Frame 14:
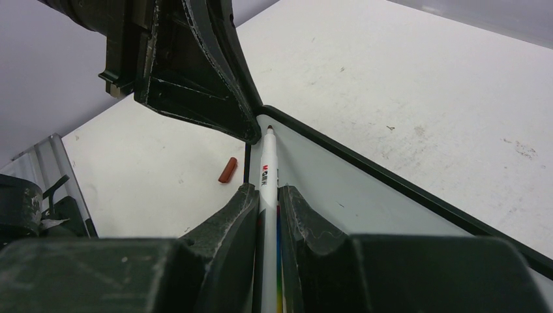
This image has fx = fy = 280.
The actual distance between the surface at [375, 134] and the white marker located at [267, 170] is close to 11.9 inches.
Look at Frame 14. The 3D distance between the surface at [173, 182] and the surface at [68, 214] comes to 6.5 inches.
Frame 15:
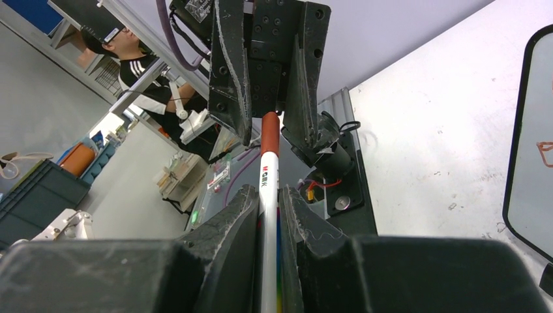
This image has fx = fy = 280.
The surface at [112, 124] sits 111.5 inches from the camera.
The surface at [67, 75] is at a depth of 105.7 inches.
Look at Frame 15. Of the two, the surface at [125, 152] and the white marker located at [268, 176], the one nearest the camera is the white marker located at [268, 176].
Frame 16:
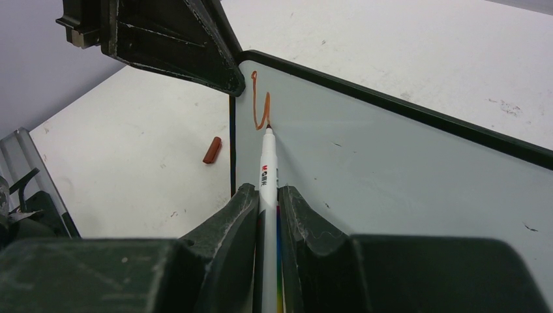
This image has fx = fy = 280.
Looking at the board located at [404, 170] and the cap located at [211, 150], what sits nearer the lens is the board.
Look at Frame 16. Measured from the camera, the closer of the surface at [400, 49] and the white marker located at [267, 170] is the white marker located at [267, 170].
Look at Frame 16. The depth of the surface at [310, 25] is 20.8 inches.
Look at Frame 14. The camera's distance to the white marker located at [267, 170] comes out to 6.0 inches.
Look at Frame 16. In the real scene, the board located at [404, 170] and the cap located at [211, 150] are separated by 11.8 inches, point to point.
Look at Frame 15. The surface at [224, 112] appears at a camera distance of 9.2 inches.
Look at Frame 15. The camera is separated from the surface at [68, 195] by 80.5 inches.
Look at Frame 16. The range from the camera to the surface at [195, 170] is 15.6 inches.
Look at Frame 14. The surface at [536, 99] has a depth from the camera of 15.3 inches.
